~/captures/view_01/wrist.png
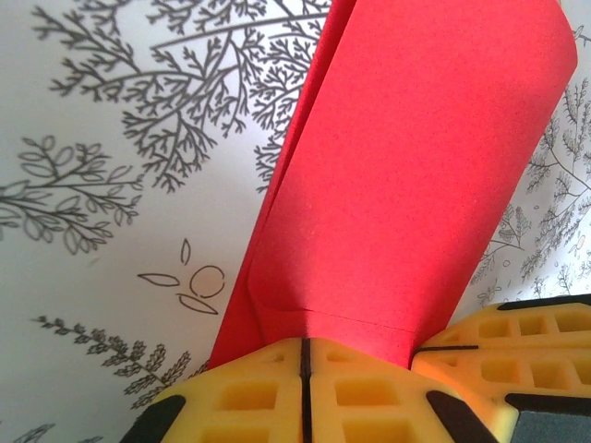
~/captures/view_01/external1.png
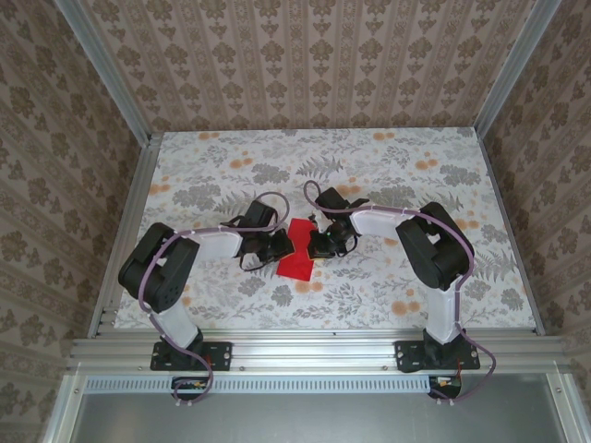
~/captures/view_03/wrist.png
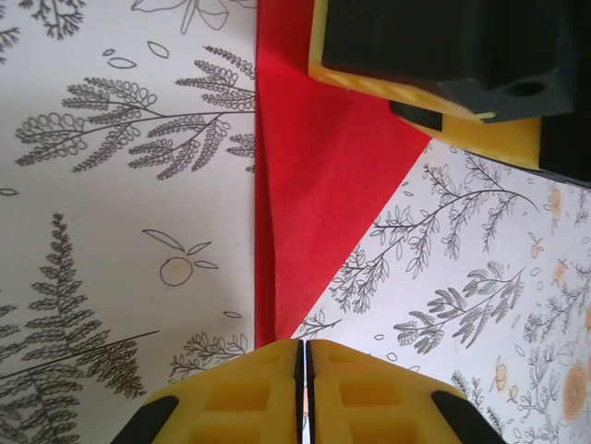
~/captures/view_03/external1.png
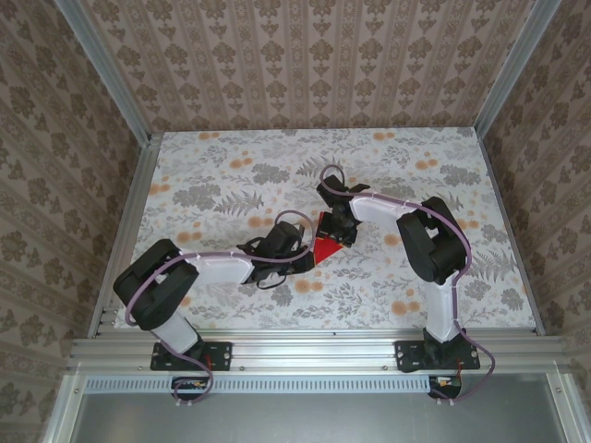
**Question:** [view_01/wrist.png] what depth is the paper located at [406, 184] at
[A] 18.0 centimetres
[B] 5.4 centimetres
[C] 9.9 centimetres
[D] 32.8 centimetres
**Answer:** [C]

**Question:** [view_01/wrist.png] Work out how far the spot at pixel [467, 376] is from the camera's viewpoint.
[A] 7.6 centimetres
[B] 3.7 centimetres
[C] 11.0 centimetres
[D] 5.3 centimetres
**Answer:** [C]

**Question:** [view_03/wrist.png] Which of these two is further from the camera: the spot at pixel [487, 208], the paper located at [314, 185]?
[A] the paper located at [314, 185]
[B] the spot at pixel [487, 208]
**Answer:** [B]

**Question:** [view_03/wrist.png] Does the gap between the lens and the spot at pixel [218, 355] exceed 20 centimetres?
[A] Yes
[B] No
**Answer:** [B]

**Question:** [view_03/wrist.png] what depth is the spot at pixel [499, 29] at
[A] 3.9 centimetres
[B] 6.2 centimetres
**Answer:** [B]

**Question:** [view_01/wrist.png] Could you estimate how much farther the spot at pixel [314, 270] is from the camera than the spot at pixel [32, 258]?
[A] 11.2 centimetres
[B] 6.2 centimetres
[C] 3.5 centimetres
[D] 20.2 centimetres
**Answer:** [C]

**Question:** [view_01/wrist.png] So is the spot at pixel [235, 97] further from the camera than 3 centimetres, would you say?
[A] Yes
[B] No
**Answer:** [A]

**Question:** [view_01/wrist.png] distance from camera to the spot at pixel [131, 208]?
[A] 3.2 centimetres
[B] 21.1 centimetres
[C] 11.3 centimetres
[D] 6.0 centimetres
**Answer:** [D]

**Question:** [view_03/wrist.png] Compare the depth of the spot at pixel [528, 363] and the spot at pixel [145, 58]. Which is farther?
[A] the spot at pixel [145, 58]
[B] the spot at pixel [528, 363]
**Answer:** [B]

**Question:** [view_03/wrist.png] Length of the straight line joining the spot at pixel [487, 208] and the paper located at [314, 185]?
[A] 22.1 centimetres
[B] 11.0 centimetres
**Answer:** [B]

